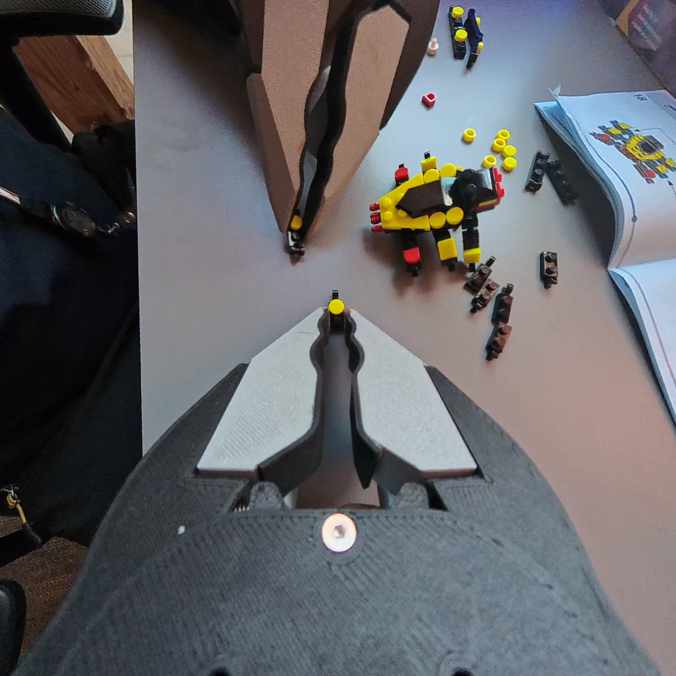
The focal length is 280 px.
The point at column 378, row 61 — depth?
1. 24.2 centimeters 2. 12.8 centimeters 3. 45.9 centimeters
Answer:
2.
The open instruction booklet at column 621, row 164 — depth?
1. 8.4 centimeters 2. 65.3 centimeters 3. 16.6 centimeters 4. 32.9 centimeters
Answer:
3.
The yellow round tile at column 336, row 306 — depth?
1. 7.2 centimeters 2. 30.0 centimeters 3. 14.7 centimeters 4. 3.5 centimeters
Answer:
3.
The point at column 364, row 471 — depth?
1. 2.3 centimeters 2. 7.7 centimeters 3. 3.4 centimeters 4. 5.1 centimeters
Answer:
2.
